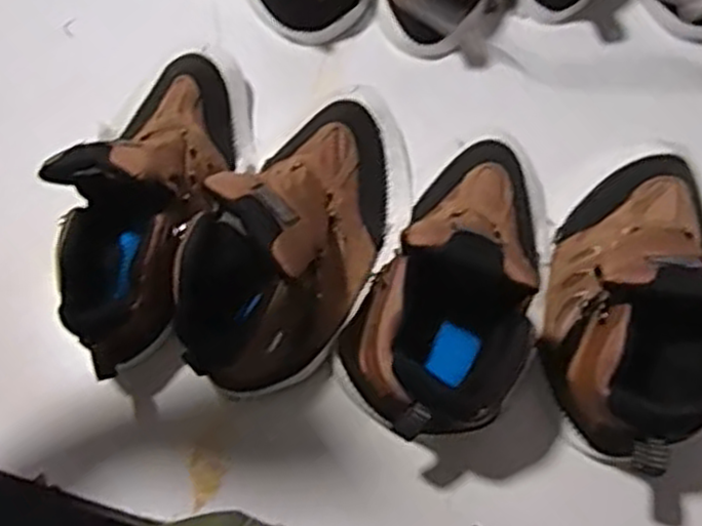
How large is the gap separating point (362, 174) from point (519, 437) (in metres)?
0.265

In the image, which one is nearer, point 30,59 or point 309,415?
point 309,415

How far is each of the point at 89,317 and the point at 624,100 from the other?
0.534 m

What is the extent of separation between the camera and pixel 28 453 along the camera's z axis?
63.2cm

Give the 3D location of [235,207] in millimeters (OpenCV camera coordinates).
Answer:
(-84, -40, 541)

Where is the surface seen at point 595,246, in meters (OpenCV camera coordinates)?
(0.204, -0.015, 0.672)

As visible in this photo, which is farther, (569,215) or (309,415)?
(569,215)

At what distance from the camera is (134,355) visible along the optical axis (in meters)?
0.640

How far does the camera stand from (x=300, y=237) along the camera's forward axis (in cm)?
56.9

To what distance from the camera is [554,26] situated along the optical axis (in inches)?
30.97

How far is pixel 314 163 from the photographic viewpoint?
656mm

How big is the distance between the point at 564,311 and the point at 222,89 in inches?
14.36

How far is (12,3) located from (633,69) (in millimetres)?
626

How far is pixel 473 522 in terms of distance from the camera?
0.643 meters

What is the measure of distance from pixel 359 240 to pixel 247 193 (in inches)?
6.21

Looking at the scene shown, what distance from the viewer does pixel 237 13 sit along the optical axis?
0.770 m

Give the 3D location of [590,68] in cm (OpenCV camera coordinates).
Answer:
(23.1, -19.2, 77.4)

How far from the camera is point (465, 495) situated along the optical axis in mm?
648

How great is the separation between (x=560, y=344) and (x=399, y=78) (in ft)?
1.013

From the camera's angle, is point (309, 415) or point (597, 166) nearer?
point (309, 415)

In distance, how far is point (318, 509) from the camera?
2.093 ft
